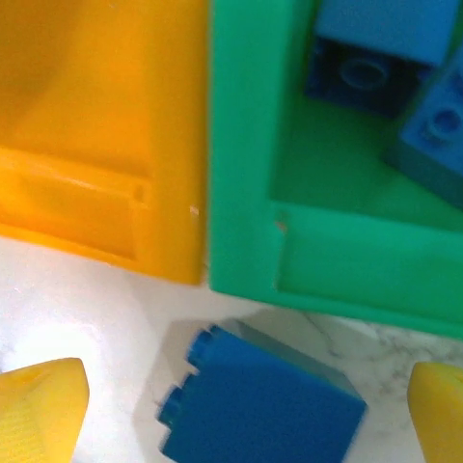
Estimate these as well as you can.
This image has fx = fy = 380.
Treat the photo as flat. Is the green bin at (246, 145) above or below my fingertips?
The green bin at (246, 145) appears above the fingertips in the photo.
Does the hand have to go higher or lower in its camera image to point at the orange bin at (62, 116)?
Up in the wrist-cam view.
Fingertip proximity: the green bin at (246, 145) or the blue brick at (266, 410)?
Closest is the blue brick.
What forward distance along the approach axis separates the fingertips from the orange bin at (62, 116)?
6.7 centimeters from the fingertips.
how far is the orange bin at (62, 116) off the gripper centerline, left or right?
6.6 centimeters to the left, more or less.
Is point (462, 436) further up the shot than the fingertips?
No.
